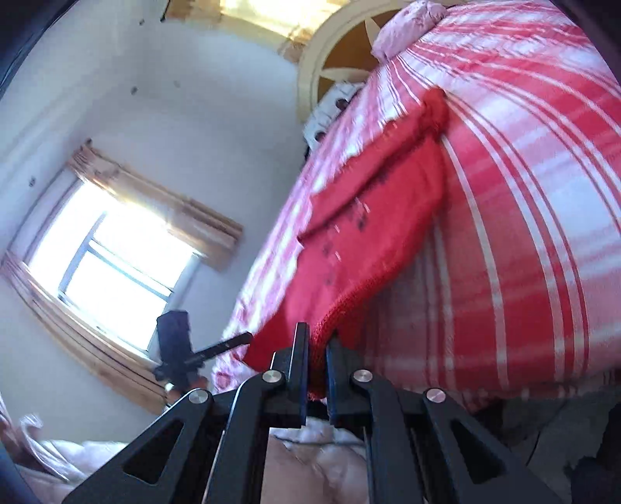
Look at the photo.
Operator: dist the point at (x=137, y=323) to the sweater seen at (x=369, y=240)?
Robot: 1867mm
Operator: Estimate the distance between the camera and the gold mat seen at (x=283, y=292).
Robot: not in view
